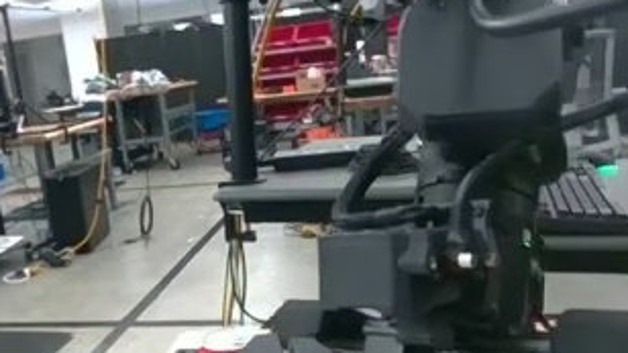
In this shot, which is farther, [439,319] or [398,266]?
[439,319]

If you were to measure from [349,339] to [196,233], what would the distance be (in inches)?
173.11

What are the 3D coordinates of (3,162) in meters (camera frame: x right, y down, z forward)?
(-2.513, -0.127, 5.096)

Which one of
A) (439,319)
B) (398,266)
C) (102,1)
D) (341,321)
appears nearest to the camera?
(398,266)

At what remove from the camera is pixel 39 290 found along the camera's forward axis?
3690mm

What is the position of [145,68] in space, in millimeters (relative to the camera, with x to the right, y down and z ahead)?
(-1481, -941, 5762)

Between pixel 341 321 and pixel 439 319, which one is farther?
pixel 341 321

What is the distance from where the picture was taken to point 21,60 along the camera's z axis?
538.6 centimetres

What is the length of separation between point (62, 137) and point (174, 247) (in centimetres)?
117.9

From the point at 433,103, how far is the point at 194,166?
6.10 m

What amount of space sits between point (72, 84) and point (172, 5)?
1.11 m

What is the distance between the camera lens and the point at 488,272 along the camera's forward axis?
28.0 centimetres

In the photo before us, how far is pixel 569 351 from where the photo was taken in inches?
10.05

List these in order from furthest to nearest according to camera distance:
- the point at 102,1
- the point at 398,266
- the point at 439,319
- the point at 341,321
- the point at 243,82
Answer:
the point at 102,1 > the point at 243,82 > the point at 341,321 > the point at 439,319 > the point at 398,266

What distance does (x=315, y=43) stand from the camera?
4.93 m

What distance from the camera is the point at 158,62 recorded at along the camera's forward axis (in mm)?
5782

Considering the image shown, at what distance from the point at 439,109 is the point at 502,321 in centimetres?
9.5

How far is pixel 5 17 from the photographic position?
208.45 inches

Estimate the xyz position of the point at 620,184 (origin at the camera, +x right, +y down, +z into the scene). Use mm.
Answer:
(548, 20, 1281)

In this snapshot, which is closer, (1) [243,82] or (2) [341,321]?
(2) [341,321]

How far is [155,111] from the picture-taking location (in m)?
5.78

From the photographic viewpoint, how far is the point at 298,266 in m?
3.78
